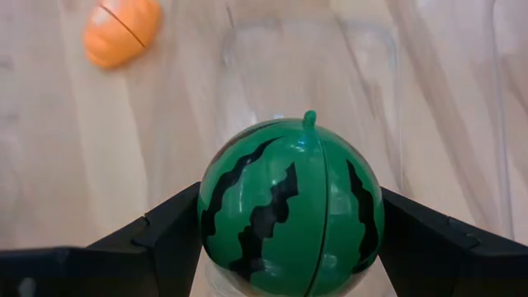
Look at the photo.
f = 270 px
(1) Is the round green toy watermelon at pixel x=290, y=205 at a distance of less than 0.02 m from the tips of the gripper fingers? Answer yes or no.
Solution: no
